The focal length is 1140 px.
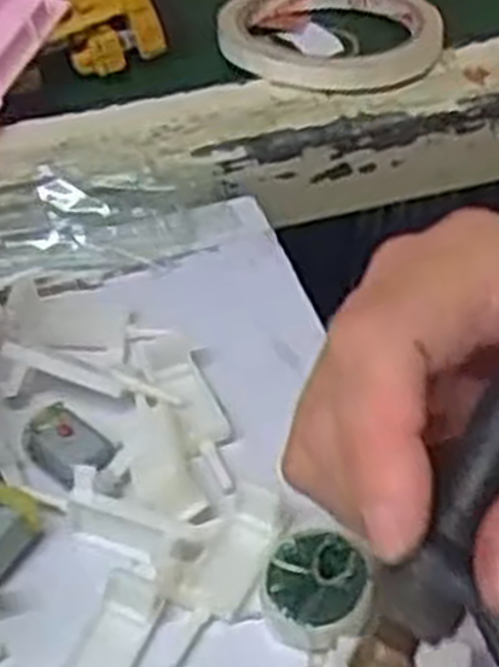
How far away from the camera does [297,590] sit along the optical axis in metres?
0.320

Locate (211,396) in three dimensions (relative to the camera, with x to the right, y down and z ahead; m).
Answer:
(-0.013, 0.021, 0.388)

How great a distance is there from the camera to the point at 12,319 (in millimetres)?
410

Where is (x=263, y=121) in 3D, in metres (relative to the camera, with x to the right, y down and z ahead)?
(0.006, -0.087, 0.474)

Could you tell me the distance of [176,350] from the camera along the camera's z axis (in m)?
0.400

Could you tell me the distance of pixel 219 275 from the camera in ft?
1.416

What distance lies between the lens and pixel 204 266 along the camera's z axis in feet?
1.423

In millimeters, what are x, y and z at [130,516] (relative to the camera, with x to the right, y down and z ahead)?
(-35, 55, 340)

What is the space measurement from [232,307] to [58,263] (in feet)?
0.217

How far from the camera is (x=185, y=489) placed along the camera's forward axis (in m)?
0.345

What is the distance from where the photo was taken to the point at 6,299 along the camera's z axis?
1.368ft

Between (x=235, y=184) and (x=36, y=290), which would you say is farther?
(x=235, y=184)

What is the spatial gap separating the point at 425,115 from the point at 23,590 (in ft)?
0.854

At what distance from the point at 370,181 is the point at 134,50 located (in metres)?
0.117

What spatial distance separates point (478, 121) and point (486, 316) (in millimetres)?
270

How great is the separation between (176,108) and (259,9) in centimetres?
9.1

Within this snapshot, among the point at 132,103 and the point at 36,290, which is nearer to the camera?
the point at 36,290

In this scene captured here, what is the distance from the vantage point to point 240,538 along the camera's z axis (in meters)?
0.354

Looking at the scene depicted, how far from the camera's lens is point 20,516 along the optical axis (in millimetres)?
341

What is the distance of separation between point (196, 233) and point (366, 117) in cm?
9.3
